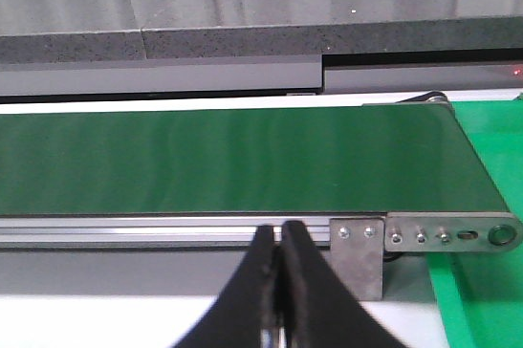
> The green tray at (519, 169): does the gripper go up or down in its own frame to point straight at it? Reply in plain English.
To aim directly at the green tray at (519, 169), the end effector must shift, in its own frame, down.
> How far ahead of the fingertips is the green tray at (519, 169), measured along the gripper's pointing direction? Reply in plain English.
To be level with the green tray at (519, 169), the gripper must still advance 11.9 in.
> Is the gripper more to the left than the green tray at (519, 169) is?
Yep.
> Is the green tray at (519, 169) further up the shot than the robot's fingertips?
Yep.
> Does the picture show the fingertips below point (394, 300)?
Nope.
